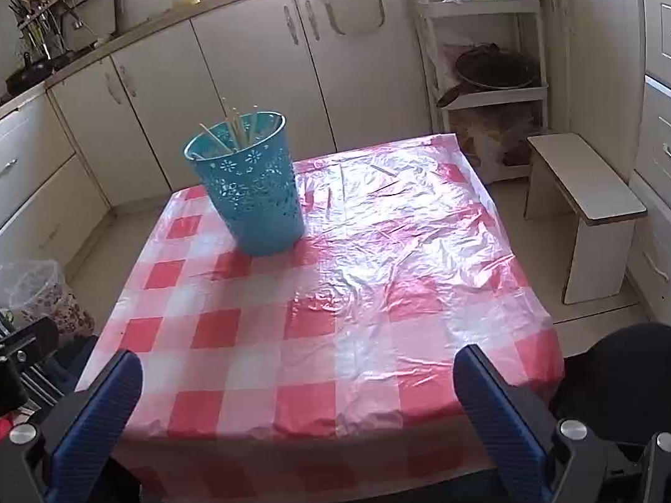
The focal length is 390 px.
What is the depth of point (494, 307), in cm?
33.6
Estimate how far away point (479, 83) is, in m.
0.981
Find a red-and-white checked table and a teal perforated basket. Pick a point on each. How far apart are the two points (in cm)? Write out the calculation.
Red-and-white checked table: at (318, 314), depth: about 40.9 cm
Teal perforated basket: at (250, 191), depth: about 44.7 cm
Difference across the image: about 15.8 cm
Depth difference = 44.7 - 40.9 = 3.8 cm
Total distance = sqrt(difference across the image^2 + depth difference^2) = sqrt(15.8^2 + 3.8^2) = 16.3 cm
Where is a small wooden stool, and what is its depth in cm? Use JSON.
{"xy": [586, 208], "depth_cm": 62.8}
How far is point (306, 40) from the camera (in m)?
1.176
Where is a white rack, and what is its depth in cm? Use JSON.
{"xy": [498, 98], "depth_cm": 96.9}
